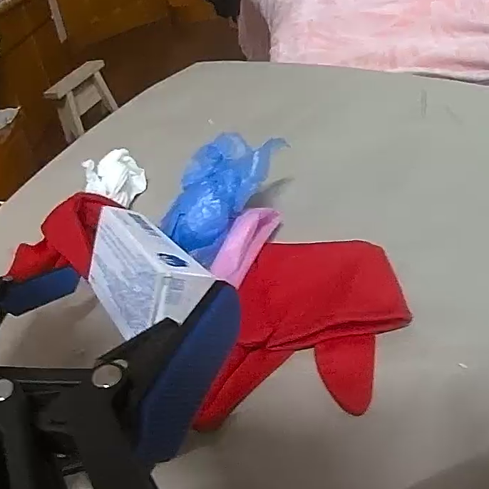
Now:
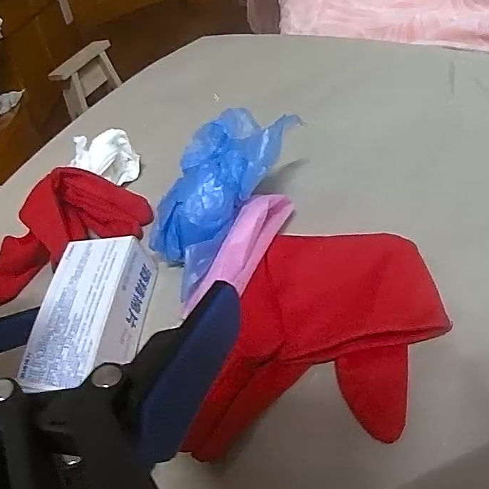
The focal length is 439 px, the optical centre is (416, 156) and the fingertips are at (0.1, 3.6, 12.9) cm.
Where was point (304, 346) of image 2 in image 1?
[288, 334]
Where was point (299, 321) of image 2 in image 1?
[284, 314]
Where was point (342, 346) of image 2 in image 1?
[320, 334]
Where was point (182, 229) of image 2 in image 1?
[185, 237]
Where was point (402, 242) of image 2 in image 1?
[372, 247]
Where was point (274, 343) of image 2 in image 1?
[264, 332]
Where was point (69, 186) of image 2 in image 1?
[88, 209]
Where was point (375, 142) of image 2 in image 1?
[352, 163]
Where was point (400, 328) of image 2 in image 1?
[369, 319]
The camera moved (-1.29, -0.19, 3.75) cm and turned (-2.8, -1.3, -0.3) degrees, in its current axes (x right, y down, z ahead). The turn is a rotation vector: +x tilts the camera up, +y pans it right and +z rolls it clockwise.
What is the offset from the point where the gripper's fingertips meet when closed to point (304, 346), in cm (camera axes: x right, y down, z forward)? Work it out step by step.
Same point in image 1: (288, 334)
Lens distortion: significant, but it mostly cancels in the depth
Corrected for the turn = (288, 334) rotated by (2.8, 1.3, 0.3) degrees = (300, 308)
Parallax in y = 308 - 346 = -38 px
Pixels from centre = 308 - 156 = 152 px
Depth = (focal length * move down - pixels from centre * move ahead) / parallax = (439 * (-0.19) - 152 * 3.75) / (-38) = (-83.41 - 570) / (-38) = -653.41 / (-38) = 17.2 cm
Right of the camera ≈ -4.8 cm
Down from the camera ≈ 8.2 cm
From the fingertips = (right, down, depth) - fingertips = (-4.8, 8.2, 17.2) - (0.1, 3.6, 12.9) = (-4.9, 4.6, 4.3) cm
Would closing now pinch that exact spot? no
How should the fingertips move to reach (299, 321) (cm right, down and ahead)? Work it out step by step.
Same point in image 1: (284, 314)
Lens distortion: significant, but it mostly cancels in the depth
Corrected for the turn = (284, 314) rotated by (2.8, 1.3, 0.3) degrees = (296, 289)
Parallax in y = 289 - 321 = -32 px
Pixels from centre = 289 - 156 = 133 px
Depth = (focal length * move down - pixels from centre * move ahead) / parallax = (439 * (-0.19) - 133 * 3.75) / (-32) = (-83.41 - 498.75) / (-32) = -582.16 / (-32) = 18.2 cm
Right of the camera ≈ -5.3 cm
Down from the camera ≈ 7.4 cm
From the fingertips = (right, down, depth) - fingertips = (-5.3, 7.4, 18.2) - (0.1, 3.6, 12.9) = (-5.4, 3.8, 5.3) cm
Would closing now pinch that exact spot? no
